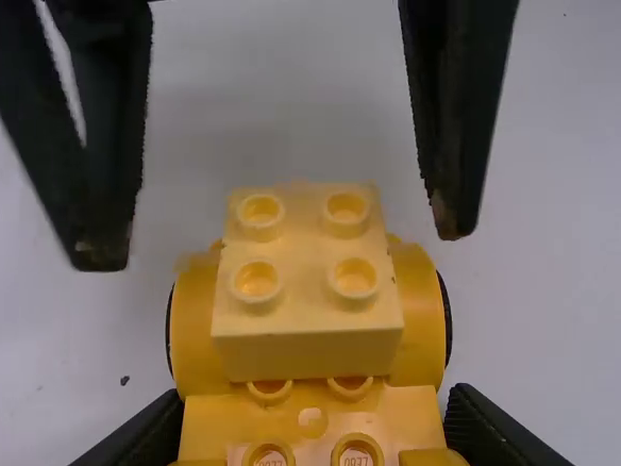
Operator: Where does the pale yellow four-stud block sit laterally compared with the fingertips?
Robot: 2 mm to the left
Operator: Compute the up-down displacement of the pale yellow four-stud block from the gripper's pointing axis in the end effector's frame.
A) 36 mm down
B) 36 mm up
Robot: B
